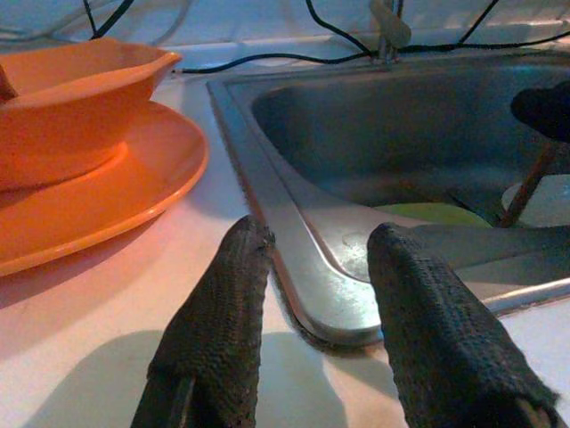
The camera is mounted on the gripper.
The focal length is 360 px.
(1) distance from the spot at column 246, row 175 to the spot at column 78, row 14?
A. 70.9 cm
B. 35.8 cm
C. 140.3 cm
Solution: B.
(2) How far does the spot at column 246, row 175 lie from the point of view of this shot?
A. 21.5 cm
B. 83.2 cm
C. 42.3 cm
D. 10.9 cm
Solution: A.
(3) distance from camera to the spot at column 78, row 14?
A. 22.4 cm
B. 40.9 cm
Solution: B.
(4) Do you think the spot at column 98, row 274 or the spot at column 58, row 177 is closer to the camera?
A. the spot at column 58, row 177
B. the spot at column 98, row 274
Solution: B.
